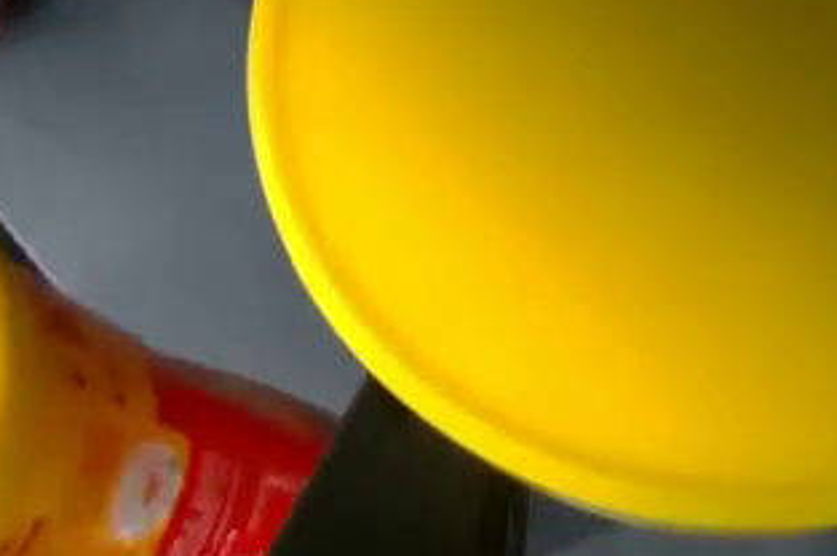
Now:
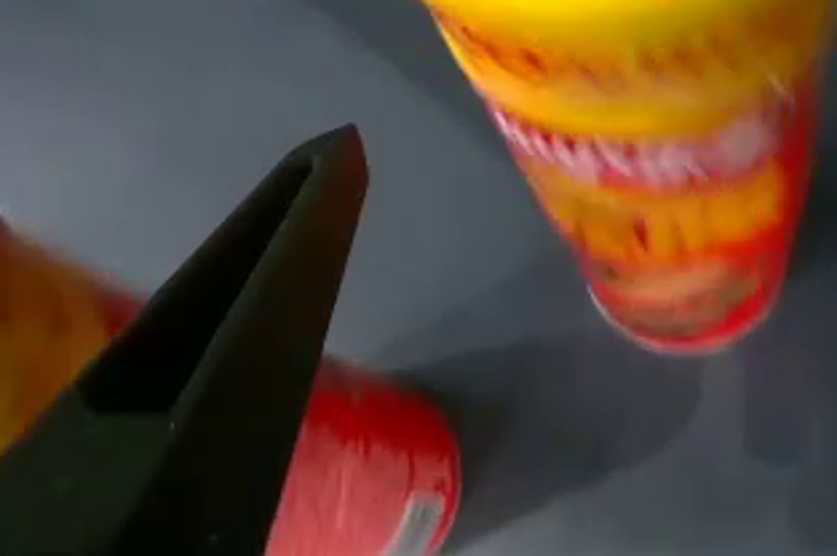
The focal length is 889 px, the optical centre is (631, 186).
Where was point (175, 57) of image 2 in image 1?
[208, 127]
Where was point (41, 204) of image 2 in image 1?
[77, 261]
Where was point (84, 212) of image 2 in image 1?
[116, 270]
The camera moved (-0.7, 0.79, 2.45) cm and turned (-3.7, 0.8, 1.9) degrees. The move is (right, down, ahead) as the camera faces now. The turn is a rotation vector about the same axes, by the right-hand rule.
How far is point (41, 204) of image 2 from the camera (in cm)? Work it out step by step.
Same point in image 1: (77, 261)
Lens distortion: small
Corrected for the turn = (77, 261) rotated by (3.7, -0.8, -1.9) degrees = (64, 222)
Shift in x = 64 − 41 = 23 px
Pixels from centre = 64 − 631 = -567 px
Depth = (focal length × move right − pixels from centre × move ahead) ÷ shift = (889 × (-0.7) − (-567) × 2.45) ÷ 23 = (-622.3 − (-1389.15)) ÷ 23 = 766.85 ÷ 23 = 33.3 cm
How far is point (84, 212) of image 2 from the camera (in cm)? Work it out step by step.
Same point in image 1: (116, 270)
Lens distortion: small
Corrected for the turn = (116, 270) rotated by (3.7, -0.8, -1.9) degrees = (104, 230)
Shift in x = 104 − 84 = 20 px
Pixels from centre = 104 − 631 = -527 px
Depth = (focal length × move right − pixels from centre × move ahead) ÷ shift = (889 × (-0.7) − (-527) × 2.45) ÷ 20 = (-622.3 − (-1291.15)) ÷ 20 = 668.85 ÷ 20 = 33.4 cm
